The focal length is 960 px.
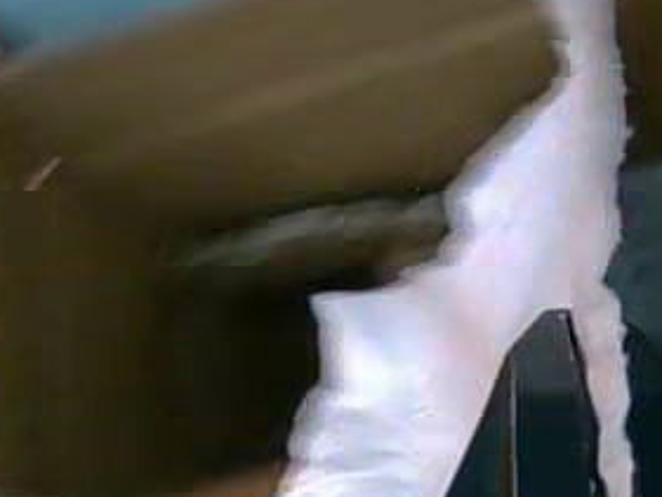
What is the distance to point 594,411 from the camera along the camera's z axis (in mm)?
82

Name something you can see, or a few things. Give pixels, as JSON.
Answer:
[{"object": "crumpled white cloth", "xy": [446, 441]}]

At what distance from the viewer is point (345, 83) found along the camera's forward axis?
1.374ft

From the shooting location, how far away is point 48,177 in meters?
0.462

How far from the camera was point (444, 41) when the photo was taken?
0.394m

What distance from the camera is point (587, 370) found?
0.087 metres

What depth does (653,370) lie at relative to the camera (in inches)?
3.25
